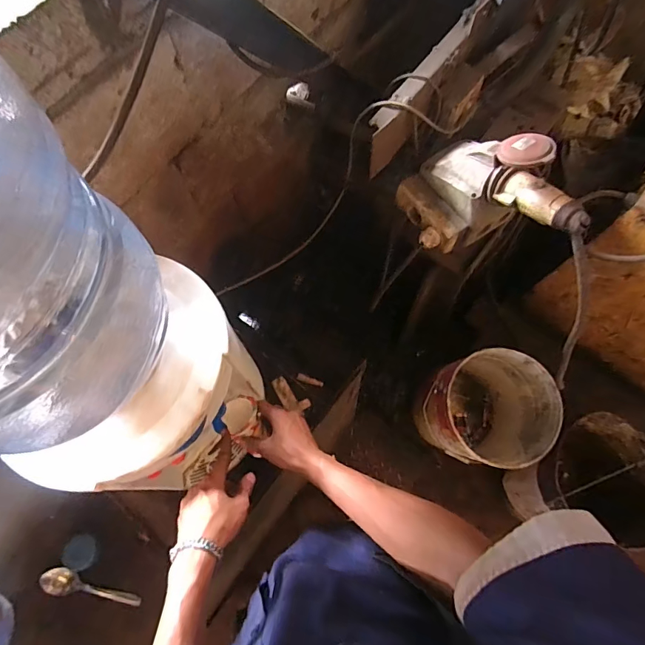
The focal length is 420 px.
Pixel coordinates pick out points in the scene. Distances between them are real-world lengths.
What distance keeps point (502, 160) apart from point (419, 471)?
1.038m

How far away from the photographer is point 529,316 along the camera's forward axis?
1462 millimetres

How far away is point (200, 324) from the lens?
0.527 metres

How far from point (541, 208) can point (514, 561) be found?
1.514ft

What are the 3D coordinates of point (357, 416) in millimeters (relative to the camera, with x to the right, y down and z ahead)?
(116, 312, 1418)

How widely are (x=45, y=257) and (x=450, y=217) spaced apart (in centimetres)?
58.6

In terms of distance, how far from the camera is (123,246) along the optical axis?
0.341 meters

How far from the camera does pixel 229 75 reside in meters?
0.749

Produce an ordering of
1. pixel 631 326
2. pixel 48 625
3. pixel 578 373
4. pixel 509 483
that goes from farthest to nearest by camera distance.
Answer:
pixel 578 373, pixel 509 483, pixel 631 326, pixel 48 625

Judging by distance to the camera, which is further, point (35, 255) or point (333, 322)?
point (333, 322)

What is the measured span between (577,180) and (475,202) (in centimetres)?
81.1

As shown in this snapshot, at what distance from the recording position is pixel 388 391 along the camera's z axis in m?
1.444

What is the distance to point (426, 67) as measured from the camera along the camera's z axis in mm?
694

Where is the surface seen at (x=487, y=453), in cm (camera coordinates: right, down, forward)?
(47.1, 37.4, 121.7)

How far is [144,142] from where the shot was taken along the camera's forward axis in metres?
0.689

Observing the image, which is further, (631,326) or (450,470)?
(450,470)

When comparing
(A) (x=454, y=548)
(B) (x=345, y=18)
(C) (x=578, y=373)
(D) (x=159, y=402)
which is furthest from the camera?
(C) (x=578, y=373)

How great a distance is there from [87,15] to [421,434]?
1.257 m

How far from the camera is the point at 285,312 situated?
1564mm

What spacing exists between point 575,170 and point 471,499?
1.002 m

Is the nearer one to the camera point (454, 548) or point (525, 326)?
point (454, 548)

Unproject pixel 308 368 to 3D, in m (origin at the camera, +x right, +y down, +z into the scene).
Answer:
(-0.054, 0.170, 1.557)

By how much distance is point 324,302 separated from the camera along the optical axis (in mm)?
1531
